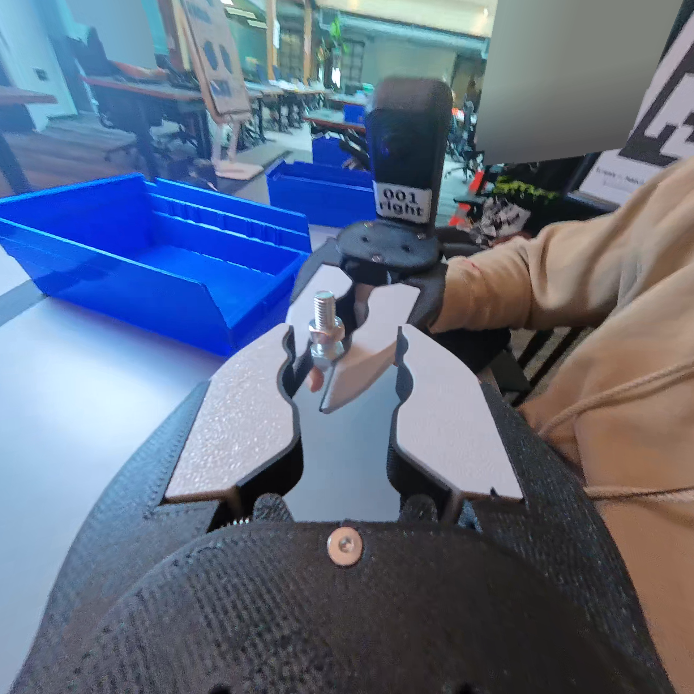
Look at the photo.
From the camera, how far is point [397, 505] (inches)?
9.2 in.
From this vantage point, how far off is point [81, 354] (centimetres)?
30.3 cm.
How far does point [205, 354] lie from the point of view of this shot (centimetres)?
32.7 cm.
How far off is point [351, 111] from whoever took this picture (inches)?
98.3 in.
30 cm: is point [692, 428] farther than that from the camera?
No.
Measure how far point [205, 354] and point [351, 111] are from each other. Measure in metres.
2.973 m.
